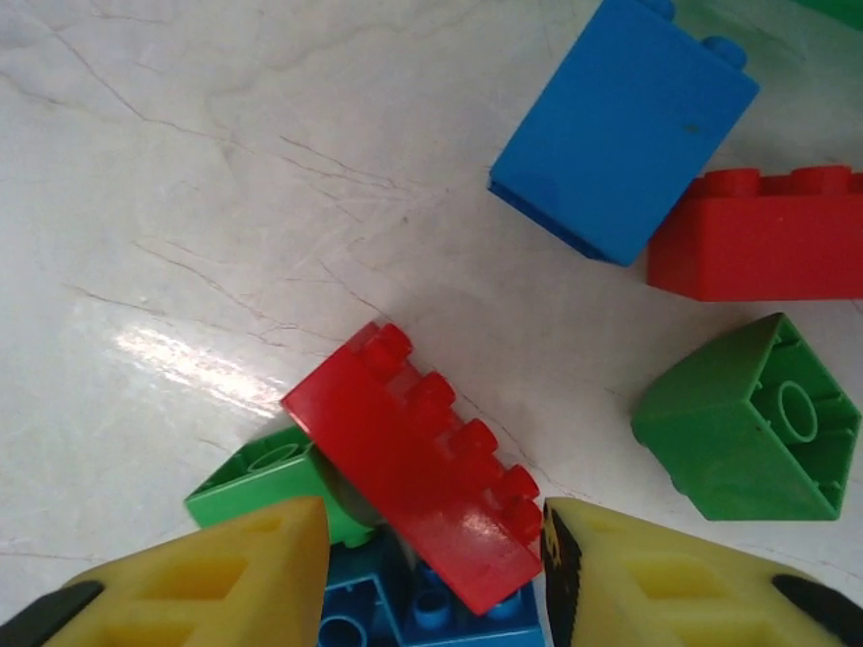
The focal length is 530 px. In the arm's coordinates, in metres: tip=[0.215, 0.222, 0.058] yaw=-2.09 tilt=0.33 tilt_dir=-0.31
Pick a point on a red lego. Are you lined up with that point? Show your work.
Red lego: at (379, 417)
Spot straight below the gripper: (439, 482)
Error right in the picture ≈ -0.012 m
Error up in the picture ≈ 0.014 m
Picture right, in the arm's axes = (cos(yaw), sin(yaw)) = (cos(-2.09), sin(-2.09)) = (-0.496, -0.868)
Picture up, in the arm's axes = (-sin(yaw), cos(yaw)) = (0.868, -0.496)
Move = error right * picture right + error up * picture up = -0.012 * (-0.496, -0.868) + 0.014 * (0.868, -0.496) = (0.018, 0.003) m
Goal = tip + move = (0.215, 0.222) + (0.018, 0.003) = (0.233, 0.225) m
Distance to move = sqrt(0.018^2 + 0.003^2) = 0.018 m
Lined up (within 0.02 m)? 0.018 < 0.02, so yes
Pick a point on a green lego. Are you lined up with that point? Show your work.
Green lego: at (750, 425)
Spot straight below the gripper: (439, 482)
Error right in the picture ≈ 0.061 m
Error up in the picture ≈ 0.014 m
Picture right, in the arm's axes = (cos(yaw), sin(yaw)) = (cos(-2.09), sin(-2.09)) = (-0.496, -0.868)
Picture up, in the arm's axes = (-sin(yaw), cos(yaw)) = (0.868, -0.496)
Move = error right * picture right + error up * picture up = 0.061 * (-0.496, -0.868) + 0.014 * (0.868, -0.496) = (-0.018, -0.060) m
Goal = tip + move = (0.215, 0.222) + (-0.018, -0.060) = (0.197, 0.162) m
Distance to move = sqrt((-0.018)^2 + (-0.060)^2) = 0.063 m
Lined up (within 0.02 m)? 0.063 >= 0.02, so no
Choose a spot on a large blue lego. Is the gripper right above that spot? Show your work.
Large blue lego: at (379, 605)
Spot straight below the gripper: (439, 482)
Error right in the picture ≈ -0.014 m
Error up in the picture ≈ -0.033 m
Picture right, in the arm's axes = (cos(yaw), sin(yaw)) = (cos(-2.09), sin(-2.09)) = (-0.496, -0.868)
Picture up, in the arm's axes = (-sin(yaw), cos(yaw)) = (0.868, -0.496)
Move = error right * picture right + error up * picture up = -0.014 * (-0.496, -0.868) + (-0.033) * (0.868, -0.496) = (-0.022, 0.029) m
Goal = tip + move = (0.215, 0.222) + (-0.022, 0.029) = (0.193, 0.251) m
Distance to move = sqrt((-0.022)^2 + 0.029^2) = 0.036 m
Lined up (within 0.02 m)? 0.036 >= 0.02, so no
